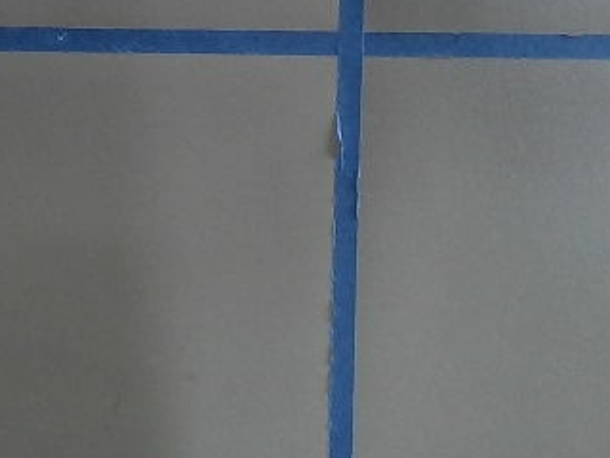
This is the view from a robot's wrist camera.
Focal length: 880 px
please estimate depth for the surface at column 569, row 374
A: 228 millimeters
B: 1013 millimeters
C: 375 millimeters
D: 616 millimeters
C
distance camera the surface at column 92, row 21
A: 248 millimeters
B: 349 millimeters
B
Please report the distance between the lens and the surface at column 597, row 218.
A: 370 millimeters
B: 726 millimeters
A
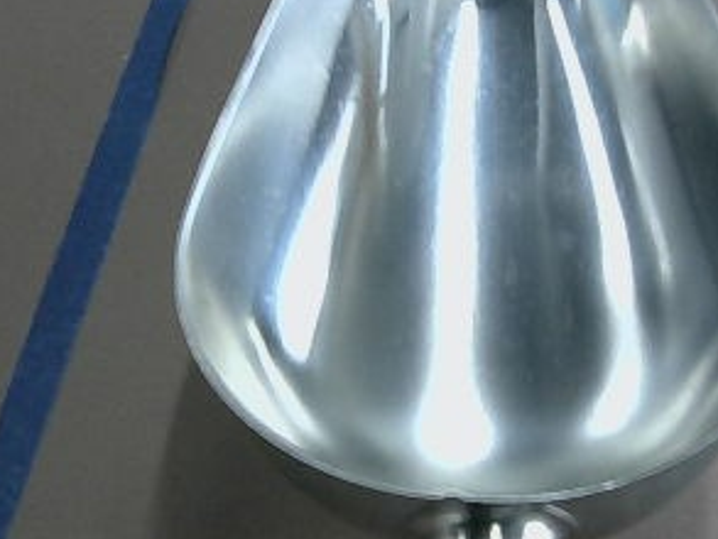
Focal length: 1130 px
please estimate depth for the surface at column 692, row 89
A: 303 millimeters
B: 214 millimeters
B
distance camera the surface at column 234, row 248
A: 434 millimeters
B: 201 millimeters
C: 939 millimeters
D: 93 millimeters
B
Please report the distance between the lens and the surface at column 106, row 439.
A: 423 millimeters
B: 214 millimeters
B
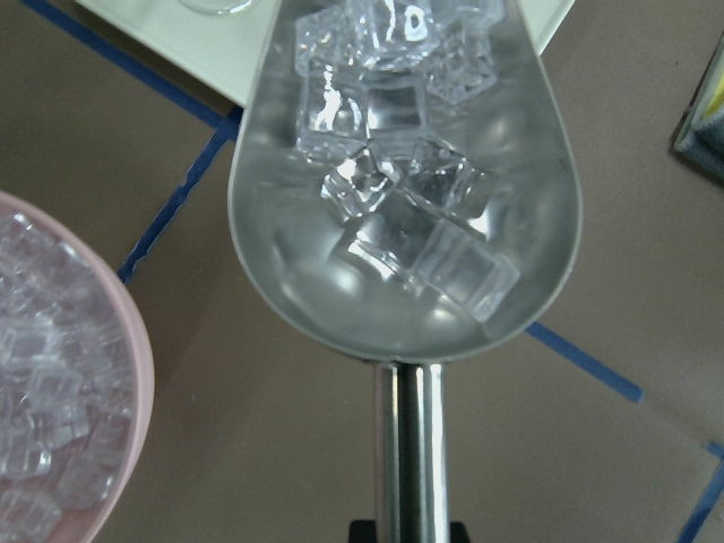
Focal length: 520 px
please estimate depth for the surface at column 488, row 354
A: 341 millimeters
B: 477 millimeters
A
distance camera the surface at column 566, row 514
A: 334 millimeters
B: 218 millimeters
A
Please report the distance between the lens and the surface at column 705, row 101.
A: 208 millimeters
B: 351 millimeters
B
